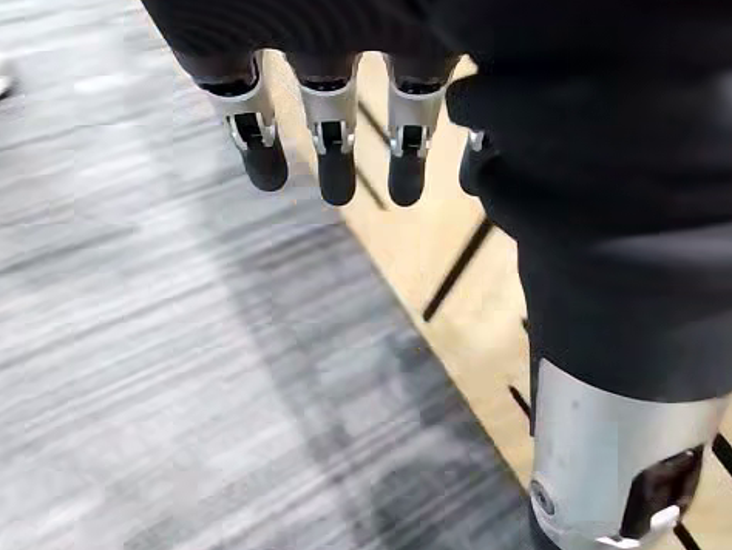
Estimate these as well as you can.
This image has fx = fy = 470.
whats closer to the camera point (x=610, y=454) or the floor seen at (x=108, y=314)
point (x=610, y=454)
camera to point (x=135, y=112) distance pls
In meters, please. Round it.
0.81
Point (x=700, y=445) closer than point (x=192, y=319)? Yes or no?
Yes.
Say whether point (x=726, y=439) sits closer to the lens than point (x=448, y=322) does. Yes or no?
Yes.
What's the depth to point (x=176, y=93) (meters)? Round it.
0.84
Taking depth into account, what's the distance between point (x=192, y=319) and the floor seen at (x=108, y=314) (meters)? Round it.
0.11
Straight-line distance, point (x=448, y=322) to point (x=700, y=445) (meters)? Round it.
0.42
